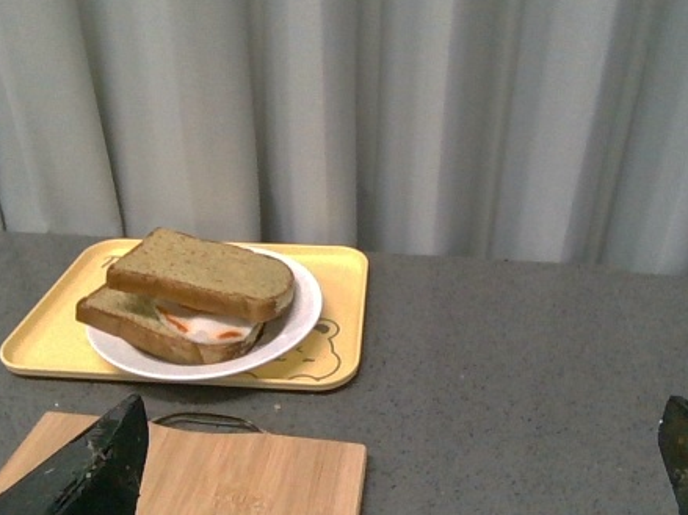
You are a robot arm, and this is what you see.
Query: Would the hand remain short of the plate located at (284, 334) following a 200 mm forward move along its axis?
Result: yes
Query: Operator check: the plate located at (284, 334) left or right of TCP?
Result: left
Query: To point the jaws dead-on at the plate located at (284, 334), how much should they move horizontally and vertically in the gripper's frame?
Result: 56 mm left, 243 mm down
